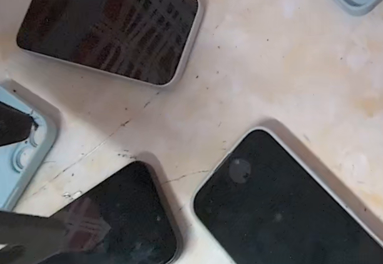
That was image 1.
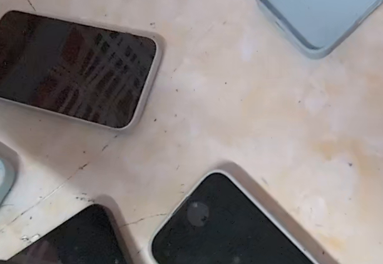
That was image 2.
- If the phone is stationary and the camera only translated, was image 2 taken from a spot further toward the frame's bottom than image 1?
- No
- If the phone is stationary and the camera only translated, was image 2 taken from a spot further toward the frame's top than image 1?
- Yes
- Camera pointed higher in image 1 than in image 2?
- No
